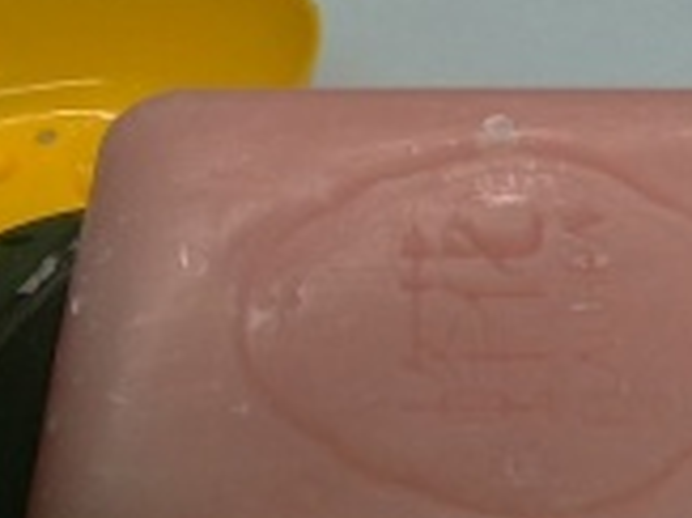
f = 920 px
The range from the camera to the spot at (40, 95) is 7 inches.
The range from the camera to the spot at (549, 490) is 3 inches.
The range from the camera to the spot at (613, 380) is 3 inches.
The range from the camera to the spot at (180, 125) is 3 inches.
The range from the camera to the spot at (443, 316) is 3 inches.
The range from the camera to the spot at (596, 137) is 3 inches.
